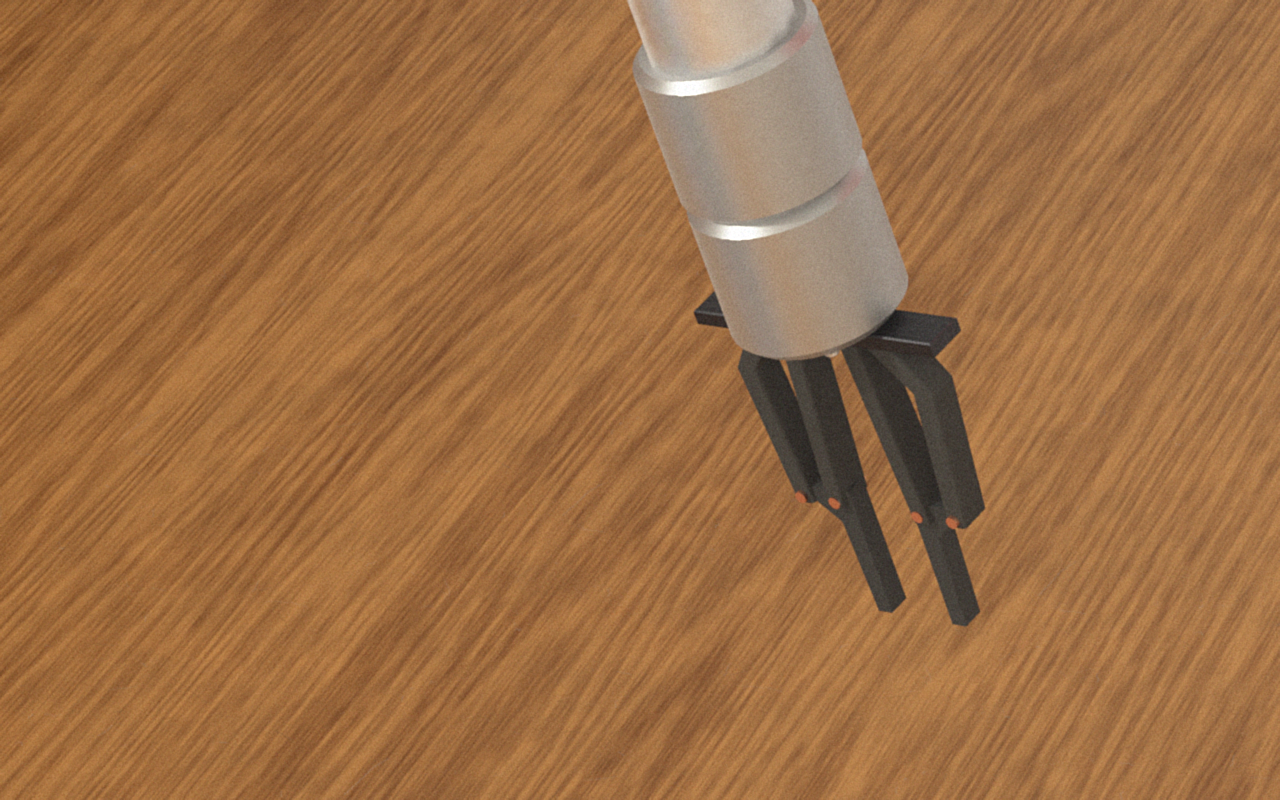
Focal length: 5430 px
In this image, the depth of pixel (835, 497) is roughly 1.85 metres.
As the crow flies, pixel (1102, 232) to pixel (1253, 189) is 0.12 metres.
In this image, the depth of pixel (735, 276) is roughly 1.78 metres.
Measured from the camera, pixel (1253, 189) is 3.71 metres away.
